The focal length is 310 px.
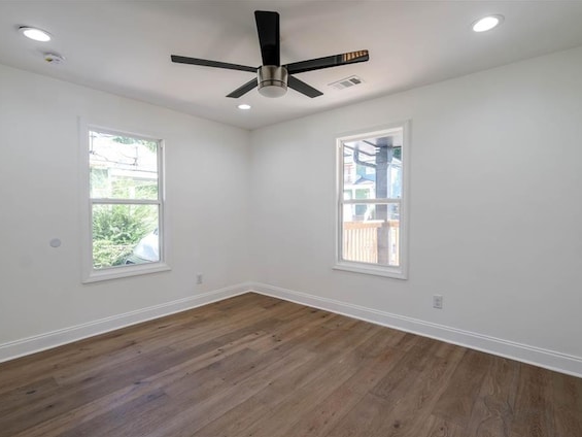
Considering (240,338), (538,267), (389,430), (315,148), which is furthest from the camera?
(315,148)

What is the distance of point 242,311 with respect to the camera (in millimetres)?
3968

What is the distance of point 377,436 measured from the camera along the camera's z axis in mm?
1817

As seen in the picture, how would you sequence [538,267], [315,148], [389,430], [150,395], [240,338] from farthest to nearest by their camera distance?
[315,148], [240,338], [538,267], [150,395], [389,430]

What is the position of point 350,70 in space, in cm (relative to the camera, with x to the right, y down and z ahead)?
(54, -134, 279)

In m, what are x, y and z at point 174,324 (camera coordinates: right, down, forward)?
(-1.34, 1.22, 3.55)

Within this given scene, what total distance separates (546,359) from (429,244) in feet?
4.25

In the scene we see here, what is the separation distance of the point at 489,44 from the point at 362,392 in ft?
9.15

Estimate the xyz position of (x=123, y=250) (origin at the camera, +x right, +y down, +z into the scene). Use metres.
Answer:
(-1.93, 0.37, 3.54)

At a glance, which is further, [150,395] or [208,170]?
[208,170]

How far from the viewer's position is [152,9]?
197 centimetres

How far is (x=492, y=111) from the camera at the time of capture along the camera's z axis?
9.16 ft

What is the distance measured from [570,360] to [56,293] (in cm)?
457

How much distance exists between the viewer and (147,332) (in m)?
3.32

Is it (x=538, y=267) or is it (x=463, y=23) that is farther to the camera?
(x=538, y=267)

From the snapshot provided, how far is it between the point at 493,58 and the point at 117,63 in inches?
125

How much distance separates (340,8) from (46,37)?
6.92 ft

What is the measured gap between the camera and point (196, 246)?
4.19 m

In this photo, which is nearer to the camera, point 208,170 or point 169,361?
point 169,361

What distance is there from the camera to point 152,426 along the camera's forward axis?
1894mm

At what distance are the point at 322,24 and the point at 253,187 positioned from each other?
2980 millimetres

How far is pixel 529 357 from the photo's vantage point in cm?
264

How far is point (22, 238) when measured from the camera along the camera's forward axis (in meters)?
2.79
